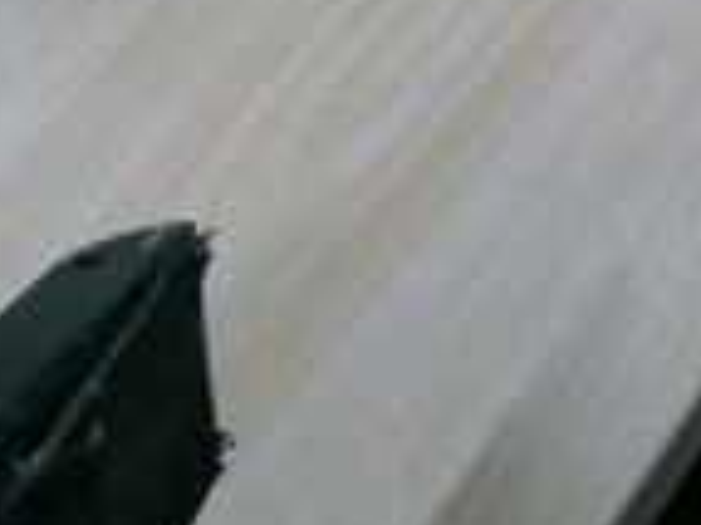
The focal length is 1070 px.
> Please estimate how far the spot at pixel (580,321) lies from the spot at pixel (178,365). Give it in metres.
0.056m
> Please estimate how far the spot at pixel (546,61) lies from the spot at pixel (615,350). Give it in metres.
0.044m
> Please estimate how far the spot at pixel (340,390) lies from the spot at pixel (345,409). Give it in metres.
0.003m
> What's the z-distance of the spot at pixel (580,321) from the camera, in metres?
0.131m
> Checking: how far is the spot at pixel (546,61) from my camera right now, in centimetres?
14.7cm
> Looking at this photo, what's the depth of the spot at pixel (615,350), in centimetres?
12.8cm
